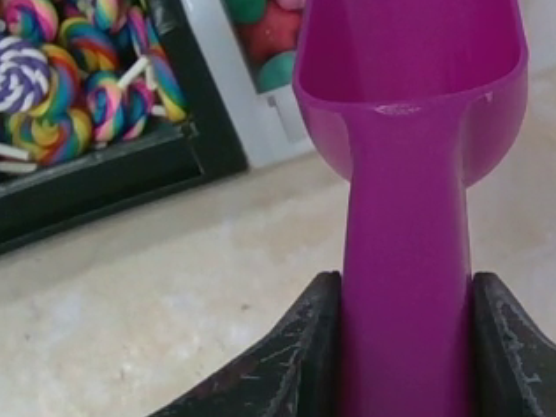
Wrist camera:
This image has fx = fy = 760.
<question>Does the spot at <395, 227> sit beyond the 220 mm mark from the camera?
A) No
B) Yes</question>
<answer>A</answer>
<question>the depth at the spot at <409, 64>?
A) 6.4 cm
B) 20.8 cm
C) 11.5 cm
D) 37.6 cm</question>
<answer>B</answer>
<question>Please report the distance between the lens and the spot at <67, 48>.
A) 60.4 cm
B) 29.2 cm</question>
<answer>B</answer>
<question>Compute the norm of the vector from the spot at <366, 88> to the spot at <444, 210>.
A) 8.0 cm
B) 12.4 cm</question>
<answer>A</answer>
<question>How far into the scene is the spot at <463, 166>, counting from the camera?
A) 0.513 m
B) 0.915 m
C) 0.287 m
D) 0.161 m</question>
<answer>D</answer>
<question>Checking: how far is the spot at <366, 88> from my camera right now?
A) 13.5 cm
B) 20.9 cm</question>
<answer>B</answer>
